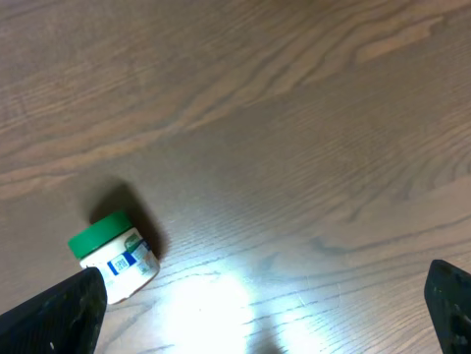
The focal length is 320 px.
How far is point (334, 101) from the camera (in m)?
0.390
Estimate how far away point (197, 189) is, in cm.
39.1
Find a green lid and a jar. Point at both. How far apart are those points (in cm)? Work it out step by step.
Green lid: pixel (112, 225), depth ~ 33.8 cm
Jar: pixel (110, 249), depth ~ 32.2 cm
Difference across the image ~ 2.2 cm
Depth difference = 33.8 - 32.2 = 1.6 cm
Total distance = sqrt(difference across the image**2 + depth difference**2) = sqrt(2.2**2 + 1.6**2) = 2.7 cm
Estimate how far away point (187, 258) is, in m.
0.396
